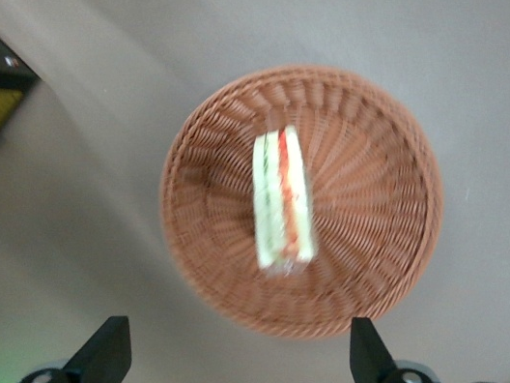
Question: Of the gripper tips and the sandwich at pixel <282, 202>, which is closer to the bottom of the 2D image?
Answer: the gripper tips

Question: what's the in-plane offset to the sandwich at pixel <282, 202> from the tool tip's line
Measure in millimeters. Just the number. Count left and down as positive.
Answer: -24, -21

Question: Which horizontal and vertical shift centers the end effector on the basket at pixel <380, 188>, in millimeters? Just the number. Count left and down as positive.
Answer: -134, -25

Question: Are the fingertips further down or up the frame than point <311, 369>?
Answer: up

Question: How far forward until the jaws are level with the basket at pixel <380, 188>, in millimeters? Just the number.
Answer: 259

